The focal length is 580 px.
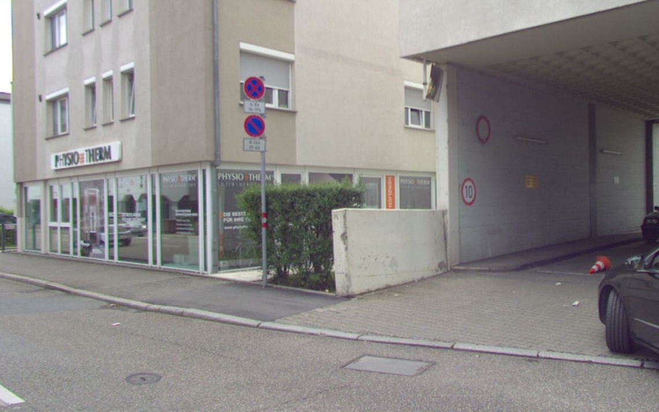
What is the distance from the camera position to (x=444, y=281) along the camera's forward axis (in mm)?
10274

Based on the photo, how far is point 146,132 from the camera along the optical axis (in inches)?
591

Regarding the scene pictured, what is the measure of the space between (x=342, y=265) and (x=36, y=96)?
53.0ft

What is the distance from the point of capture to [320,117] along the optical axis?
604 inches

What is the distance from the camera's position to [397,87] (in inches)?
690

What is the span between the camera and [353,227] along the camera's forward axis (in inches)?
364

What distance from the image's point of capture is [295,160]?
14740 millimetres

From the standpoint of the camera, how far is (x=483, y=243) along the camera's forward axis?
11.8m

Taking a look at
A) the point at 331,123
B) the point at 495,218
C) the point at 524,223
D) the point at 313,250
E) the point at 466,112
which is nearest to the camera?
the point at 313,250

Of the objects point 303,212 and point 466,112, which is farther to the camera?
point 466,112

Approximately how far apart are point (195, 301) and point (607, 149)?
12821 millimetres

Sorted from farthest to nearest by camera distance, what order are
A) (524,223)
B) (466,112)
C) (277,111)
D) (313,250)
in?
(277,111) → (524,223) → (466,112) → (313,250)

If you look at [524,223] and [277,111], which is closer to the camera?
[524,223]

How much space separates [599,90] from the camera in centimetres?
1401

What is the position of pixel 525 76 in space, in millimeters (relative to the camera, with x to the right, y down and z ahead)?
(4388, -2792, 12568)

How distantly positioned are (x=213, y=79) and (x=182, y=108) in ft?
3.80

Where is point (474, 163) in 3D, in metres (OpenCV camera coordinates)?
(3.00, -0.84, 11.67)

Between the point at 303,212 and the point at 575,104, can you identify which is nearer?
the point at 303,212

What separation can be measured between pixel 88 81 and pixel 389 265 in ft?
39.9

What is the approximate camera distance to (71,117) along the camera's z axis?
18.5 metres

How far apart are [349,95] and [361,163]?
1860 millimetres

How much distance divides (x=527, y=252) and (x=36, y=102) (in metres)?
17.2

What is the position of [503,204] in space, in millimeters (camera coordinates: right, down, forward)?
(3841, -30, 12443)
